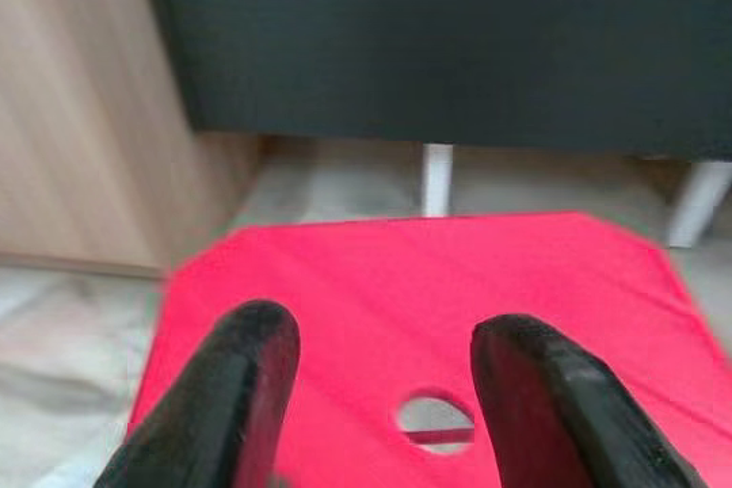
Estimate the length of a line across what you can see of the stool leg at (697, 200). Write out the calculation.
Physical span ~ 5.8 cm
Opposite edges: (682, 191), (714, 210)
Apparent span = sqrt((714 - 682)**2 + (210 - 191)**2) = 37 px
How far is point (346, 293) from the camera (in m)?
0.27
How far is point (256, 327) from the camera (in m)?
0.08
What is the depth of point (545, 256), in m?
0.28
